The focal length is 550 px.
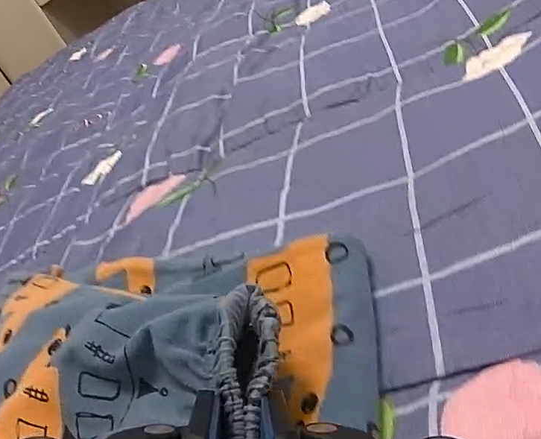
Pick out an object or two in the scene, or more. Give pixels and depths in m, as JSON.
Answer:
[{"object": "quilted bedspread", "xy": [491, 202], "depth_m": 0.227}]

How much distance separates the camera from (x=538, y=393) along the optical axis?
0.156 metres

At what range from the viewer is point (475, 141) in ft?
0.851

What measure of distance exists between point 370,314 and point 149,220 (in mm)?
183

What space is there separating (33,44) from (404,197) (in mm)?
1859

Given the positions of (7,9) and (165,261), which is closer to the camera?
(165,261)

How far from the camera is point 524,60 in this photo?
0.943 feet

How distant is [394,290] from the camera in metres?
0.218

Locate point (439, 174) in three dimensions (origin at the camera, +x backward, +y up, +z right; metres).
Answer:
(-0.257, 0.022, 0.081)

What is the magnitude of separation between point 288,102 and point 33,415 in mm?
278

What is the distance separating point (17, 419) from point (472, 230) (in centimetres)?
20.1

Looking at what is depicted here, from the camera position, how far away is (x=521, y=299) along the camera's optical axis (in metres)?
0.186

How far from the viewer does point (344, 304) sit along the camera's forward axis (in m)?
0.204

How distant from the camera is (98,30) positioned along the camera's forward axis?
3.946 ft

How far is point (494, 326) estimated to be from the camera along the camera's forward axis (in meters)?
0.183

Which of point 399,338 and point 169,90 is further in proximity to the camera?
point 169,90

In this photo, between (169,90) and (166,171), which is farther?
(169,90)

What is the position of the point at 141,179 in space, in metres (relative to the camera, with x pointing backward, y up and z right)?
(-0.409, 0.031, -0.097)
